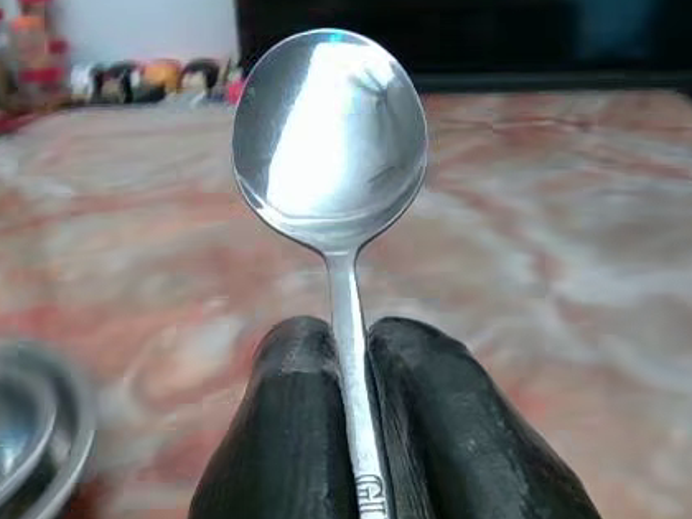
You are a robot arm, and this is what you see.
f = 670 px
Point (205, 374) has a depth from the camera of 14.5 inches.
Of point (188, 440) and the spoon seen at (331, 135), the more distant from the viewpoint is point (188, 440).
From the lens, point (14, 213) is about 24.2 inches away.
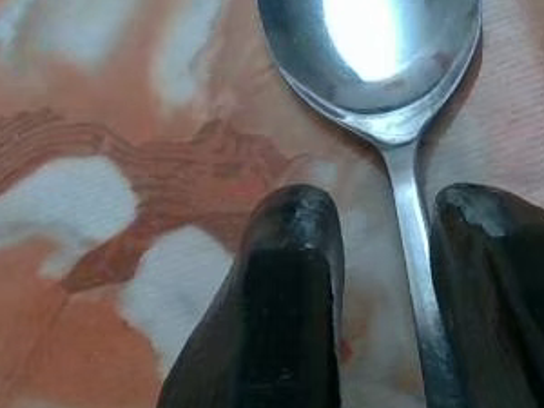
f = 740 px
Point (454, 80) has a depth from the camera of 5.0 inches.
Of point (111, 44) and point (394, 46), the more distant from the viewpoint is point (111, 44).
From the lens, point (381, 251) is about 4.8 inches away.
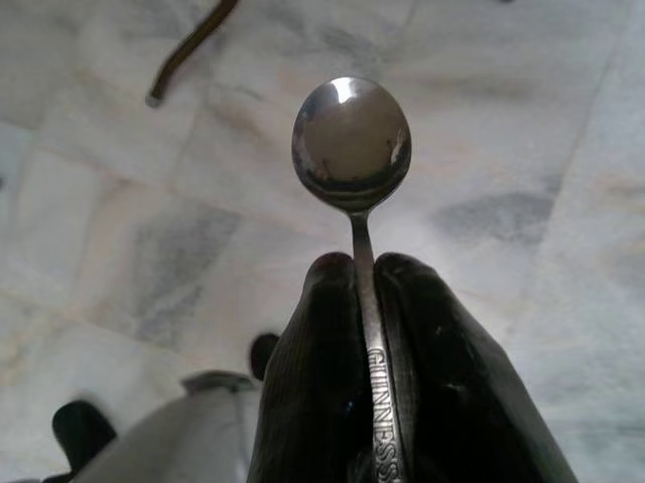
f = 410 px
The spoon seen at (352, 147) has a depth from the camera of 4.5 inches.
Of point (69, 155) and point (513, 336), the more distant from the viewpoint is point (69, 155).
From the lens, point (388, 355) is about 2.8 inches away.
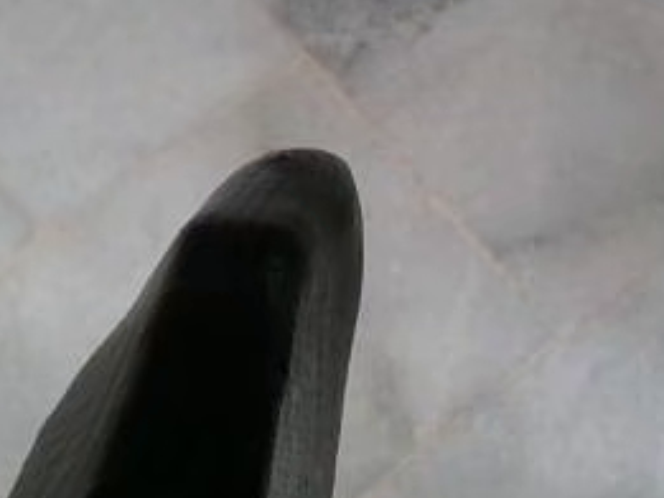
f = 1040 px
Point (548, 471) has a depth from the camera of 28.0 inches.
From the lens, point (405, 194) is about 27.7 inches away.
